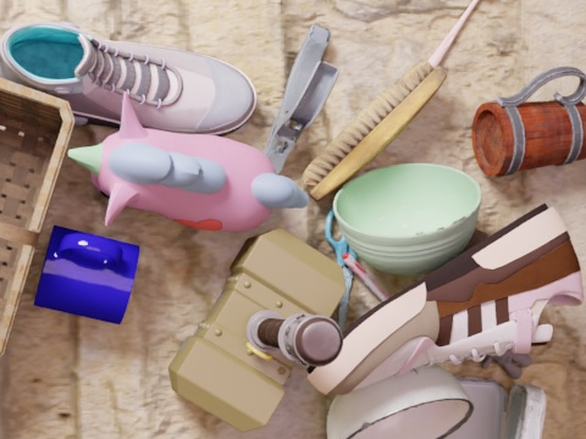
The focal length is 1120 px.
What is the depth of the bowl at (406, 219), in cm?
114.4
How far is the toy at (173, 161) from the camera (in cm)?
106.3
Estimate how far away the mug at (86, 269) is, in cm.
106.9
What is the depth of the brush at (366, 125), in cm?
117.1
